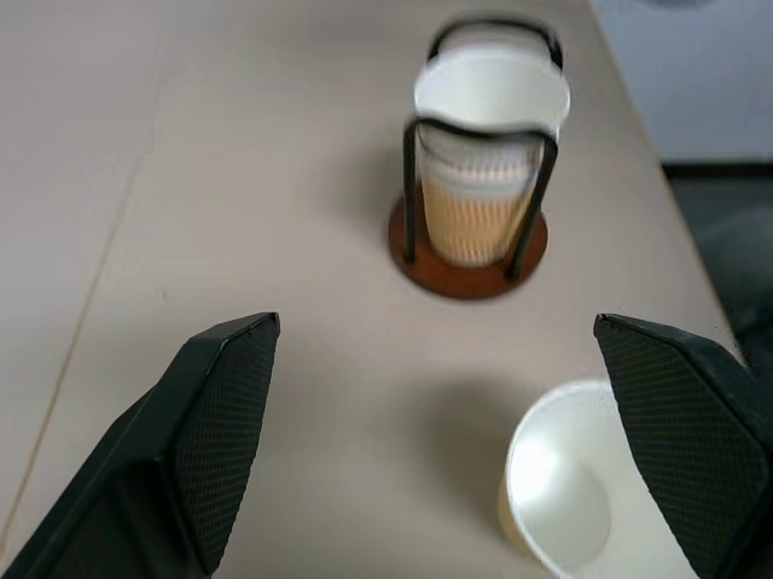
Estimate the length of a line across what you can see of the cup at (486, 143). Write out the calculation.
True span ≈ 5.7 cm
Opposite edges: (418, 143), (542, 143)
Apparent span = 542 - 418 = 124 px
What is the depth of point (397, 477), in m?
0.250
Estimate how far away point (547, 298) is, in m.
0.299
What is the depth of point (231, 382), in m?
0.076
